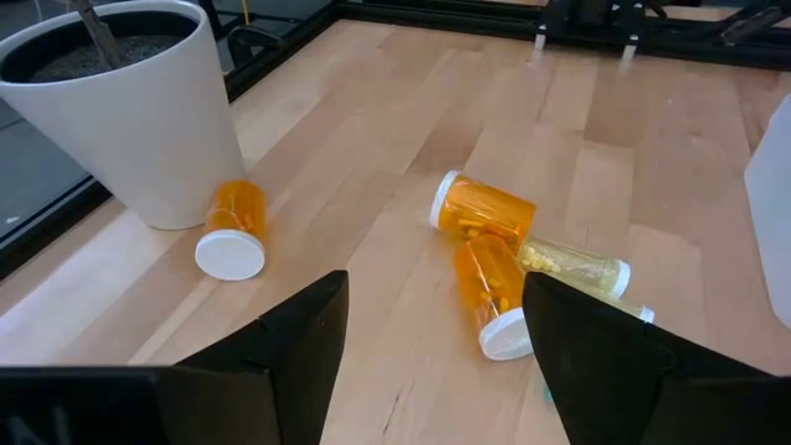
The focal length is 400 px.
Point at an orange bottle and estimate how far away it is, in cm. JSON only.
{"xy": [229, 249], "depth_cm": 27.2}
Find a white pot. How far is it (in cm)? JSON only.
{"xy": [136, 118], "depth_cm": 24.7}
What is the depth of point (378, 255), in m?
0.304
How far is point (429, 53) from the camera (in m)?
0.536
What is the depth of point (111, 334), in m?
0.267
